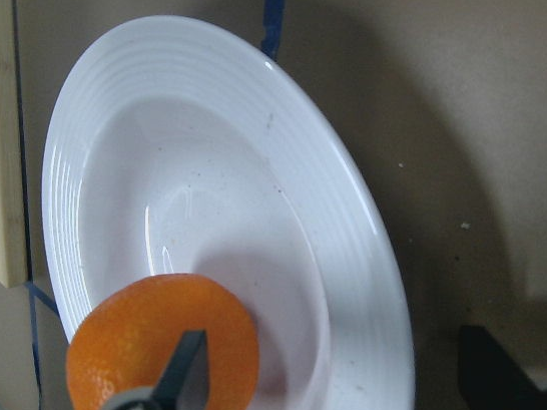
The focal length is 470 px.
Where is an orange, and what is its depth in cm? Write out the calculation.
Pixel: (121, 348)
Opposite edges: (70, 344), (257, 344)
Span in pixels = 257 − 70 = 187 px
True span ≈ 7.2 cm
Distance from the camera = focal length × true span / span in pixels = 470 × 7.2 / 187 = 18.1 cm
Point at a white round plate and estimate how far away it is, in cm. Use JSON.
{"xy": [192, 160], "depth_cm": 21.0}
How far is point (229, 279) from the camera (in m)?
0.212
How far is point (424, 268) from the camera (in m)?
0.157
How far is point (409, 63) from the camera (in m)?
0.149
